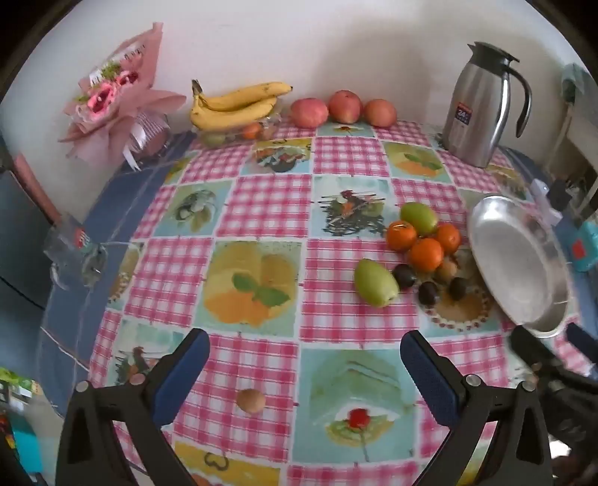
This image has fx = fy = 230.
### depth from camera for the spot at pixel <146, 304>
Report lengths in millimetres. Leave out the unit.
248

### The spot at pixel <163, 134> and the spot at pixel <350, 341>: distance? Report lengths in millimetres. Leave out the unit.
618

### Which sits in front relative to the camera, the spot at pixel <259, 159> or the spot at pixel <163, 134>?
spot at pixel <259, 159>

